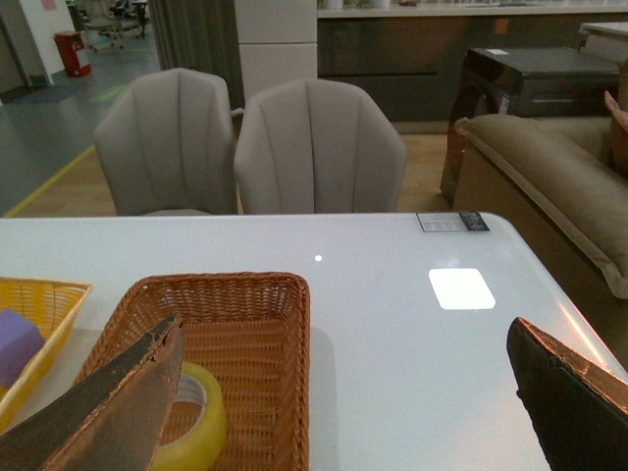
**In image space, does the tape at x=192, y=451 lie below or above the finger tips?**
Below.

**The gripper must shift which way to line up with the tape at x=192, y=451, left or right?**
Left.

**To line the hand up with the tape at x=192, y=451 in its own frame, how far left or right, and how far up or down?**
Left: 12.0 cm, then down: 27.7 cm.

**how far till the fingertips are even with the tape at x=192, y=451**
Approx. 13.4 cm.

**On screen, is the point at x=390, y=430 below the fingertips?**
Yes.

